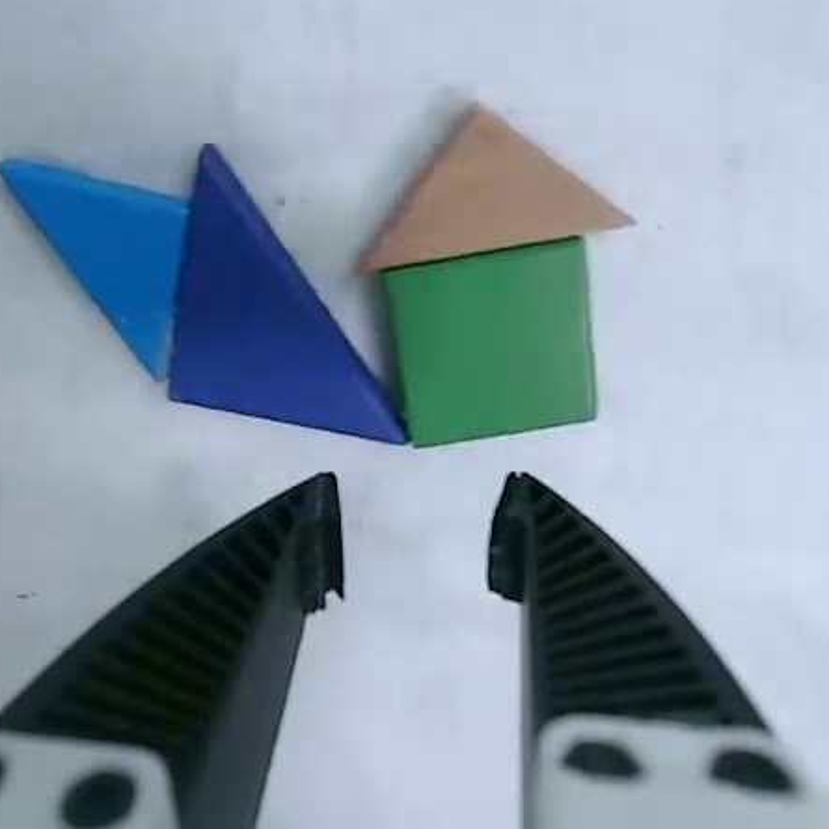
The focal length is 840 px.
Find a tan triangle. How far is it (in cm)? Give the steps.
Location: (494, 194)
Endpoints: (473, 109), (497, 249)
Span in the image = √((497 - 473)² + (249 - 109)²) = 142 px
True span ≈ 2.3 cm
Distance from the camera = focal length · true span / span in the image = 840 · 2.3 / 142 = 13.6 cm
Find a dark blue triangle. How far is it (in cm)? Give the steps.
Location: (261, 349)
Endpoints: (169, 388), (312, 289)
Span in the image = √((312 - 169)² + (388 - 289)²) = 174 px
True span ≈ 3.3 cm
Distance from the camera = focal length · true span / span in the image = 840 · 3.3 / 174 = 15.9 cm
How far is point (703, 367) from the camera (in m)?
0.158
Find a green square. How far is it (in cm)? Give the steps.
Location: (494, 325)
Endpoints: (398, 359), (589, 327)
Span in the image = √((589 - 398)² + (359 - 327)²) = 194 px
True span ≈ 3.4 cm
Distance from the camera = focal length · true span / span in the image = 840 · 3.4 / 194 = 14.7 cm
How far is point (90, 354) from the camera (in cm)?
16.3
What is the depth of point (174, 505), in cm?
17.5
